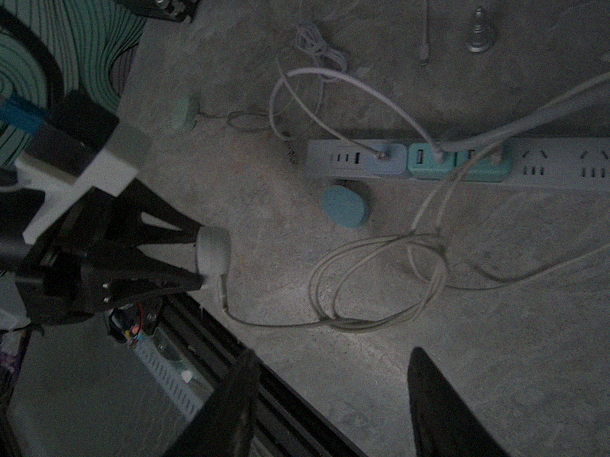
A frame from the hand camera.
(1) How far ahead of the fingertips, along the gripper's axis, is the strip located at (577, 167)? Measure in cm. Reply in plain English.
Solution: About 17.5 cm, forward only.
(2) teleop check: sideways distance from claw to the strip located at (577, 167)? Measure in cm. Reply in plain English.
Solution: It's 21.5 cm to the right.
